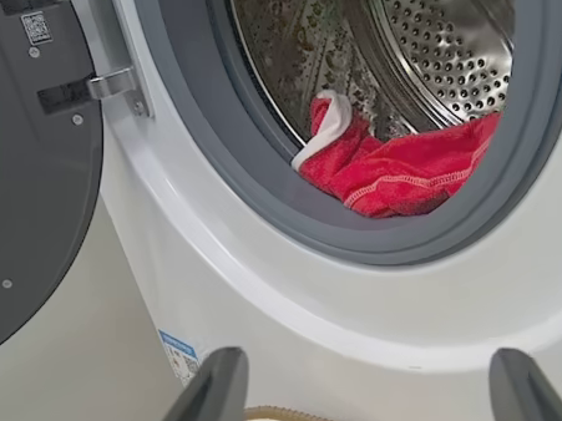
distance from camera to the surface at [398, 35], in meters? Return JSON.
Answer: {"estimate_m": 0.673}
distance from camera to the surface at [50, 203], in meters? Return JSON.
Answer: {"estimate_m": 0.512}
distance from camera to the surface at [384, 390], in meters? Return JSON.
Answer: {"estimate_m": 0.450}
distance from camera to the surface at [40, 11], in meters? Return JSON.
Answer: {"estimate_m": 0.470}
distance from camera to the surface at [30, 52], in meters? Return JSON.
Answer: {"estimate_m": 0.472}
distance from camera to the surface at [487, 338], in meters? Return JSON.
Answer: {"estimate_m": 0.377}
